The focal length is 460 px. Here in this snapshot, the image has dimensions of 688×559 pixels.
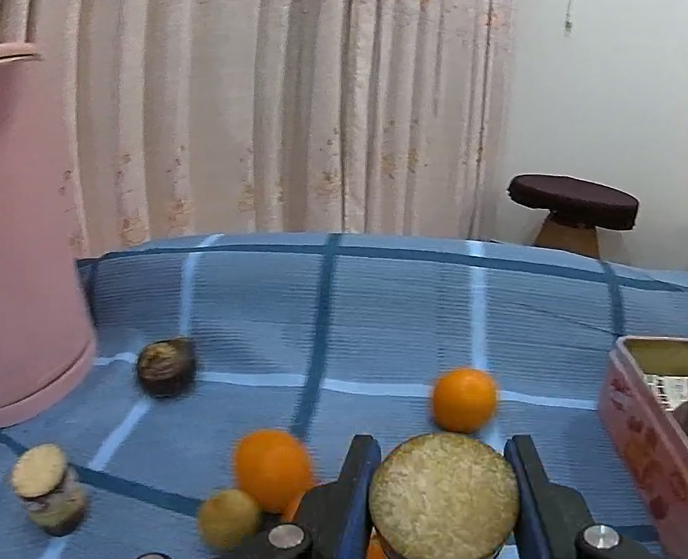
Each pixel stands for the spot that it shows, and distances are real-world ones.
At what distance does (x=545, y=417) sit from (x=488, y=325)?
0.251 ft

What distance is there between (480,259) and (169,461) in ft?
0.798

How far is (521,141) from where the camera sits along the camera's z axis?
7.897 feet

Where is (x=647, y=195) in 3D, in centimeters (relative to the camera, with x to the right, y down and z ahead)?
(159.1, -50.3, 206.4)

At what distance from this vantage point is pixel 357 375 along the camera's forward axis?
286 mm

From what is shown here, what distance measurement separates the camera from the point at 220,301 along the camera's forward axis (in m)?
0.327

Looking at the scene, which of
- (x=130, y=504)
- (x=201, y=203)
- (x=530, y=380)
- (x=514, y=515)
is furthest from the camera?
(x=201, y=203)

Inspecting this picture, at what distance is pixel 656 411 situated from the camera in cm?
18.0

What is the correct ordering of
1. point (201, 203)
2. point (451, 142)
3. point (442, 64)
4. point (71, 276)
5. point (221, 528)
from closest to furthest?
point (221, 528), point (71, 276), point (201, 203), point (442, 64), point (451, 142)

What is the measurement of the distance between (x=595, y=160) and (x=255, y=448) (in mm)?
2545

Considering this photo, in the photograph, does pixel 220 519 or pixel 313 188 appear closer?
pixel 220 519

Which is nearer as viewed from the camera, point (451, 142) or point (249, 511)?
point (249, 511)

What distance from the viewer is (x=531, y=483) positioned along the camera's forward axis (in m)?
0.085

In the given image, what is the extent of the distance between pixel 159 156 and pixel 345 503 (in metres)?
1.076

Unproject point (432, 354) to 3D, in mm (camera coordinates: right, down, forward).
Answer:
(57, 49, 292)

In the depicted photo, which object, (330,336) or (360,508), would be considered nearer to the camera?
(360,508)

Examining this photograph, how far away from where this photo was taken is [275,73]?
1176 millimetres

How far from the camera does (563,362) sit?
28.0cm

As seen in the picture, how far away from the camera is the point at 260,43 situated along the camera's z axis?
112.0 cm

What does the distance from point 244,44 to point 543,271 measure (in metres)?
1.039

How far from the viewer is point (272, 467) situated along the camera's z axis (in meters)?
0.185

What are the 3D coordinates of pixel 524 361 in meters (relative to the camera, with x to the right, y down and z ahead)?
(0.118, 0.053, 0.284)

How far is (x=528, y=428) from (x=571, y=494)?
17.0cm
